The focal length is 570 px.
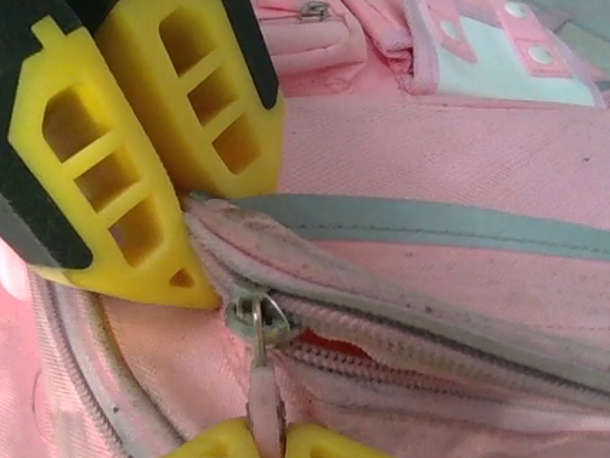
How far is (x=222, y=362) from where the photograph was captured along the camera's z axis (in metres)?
0.119

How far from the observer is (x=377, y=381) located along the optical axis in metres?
0.121

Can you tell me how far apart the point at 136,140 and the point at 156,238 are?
0.019 meters

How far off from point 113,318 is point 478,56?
205mm

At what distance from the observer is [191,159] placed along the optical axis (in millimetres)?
109

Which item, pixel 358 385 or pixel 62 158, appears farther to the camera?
pixel 358 385

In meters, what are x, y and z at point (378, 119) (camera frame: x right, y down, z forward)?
(0.026, -0.040, 0.207)

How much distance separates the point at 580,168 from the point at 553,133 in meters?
0.018

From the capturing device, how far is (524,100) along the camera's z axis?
241 mm

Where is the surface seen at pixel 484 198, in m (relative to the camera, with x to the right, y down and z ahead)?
(0.060, -0.010, 0.193)

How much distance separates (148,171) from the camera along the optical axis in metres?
0.098

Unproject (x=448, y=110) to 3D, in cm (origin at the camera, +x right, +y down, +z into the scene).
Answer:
(5.5, -4.5, 22.0)

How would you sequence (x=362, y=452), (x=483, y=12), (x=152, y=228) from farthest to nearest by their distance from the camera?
(x=483, y=12)
(x=152, y=228)
(x=362, y=452)

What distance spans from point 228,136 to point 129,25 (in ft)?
0.104

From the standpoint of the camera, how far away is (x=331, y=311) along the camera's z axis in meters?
0.105

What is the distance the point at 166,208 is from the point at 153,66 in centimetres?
2.5

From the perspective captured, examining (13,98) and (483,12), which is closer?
(13,98)

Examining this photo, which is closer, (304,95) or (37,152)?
(37,152)

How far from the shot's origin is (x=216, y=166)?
0.366ft

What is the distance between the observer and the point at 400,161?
196mm

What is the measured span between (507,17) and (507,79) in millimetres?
54

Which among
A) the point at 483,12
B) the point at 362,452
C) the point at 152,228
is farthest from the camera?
the point at 483,12

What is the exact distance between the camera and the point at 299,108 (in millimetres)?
201
